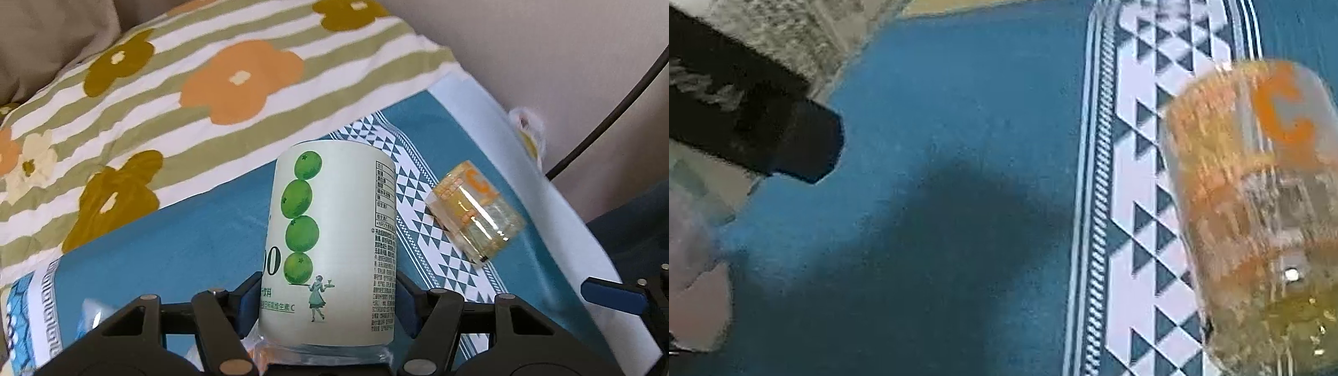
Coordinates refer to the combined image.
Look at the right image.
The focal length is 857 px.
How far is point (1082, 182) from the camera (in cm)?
31.0
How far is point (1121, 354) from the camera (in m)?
0.27
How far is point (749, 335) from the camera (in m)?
0.29
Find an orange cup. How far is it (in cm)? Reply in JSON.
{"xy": [1281, 228], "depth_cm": 22.0}
